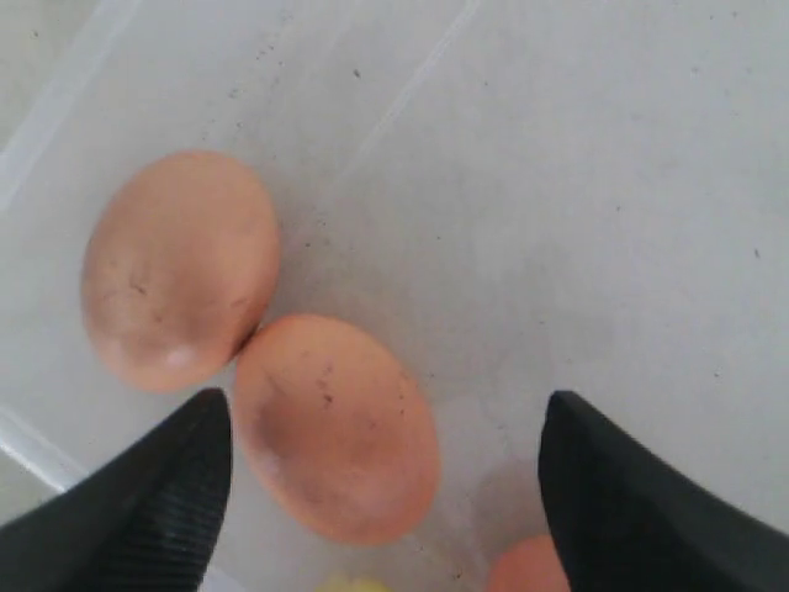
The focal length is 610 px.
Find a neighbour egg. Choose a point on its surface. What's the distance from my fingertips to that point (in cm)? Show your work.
Where the fingertips would meet: pixel (389, 432), depth ≈ 12.0 cm
Neighbour egg: pixel (179, 265), depth ≈ 13.0 cm
Ahead = object depth - fingertip depth = 13.0 - 12.0 = 1.0 cm
Right of the fingertips ≈ -4.5 cm
Down from the fingertips ≈ -3.3 cm
Distance = √(ahead² + right² + down²) = √(1.0² + (-4.5)² + (-3.3)²) = 5.7 cm
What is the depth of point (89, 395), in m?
0.180
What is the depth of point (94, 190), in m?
0.173
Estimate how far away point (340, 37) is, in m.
0.166
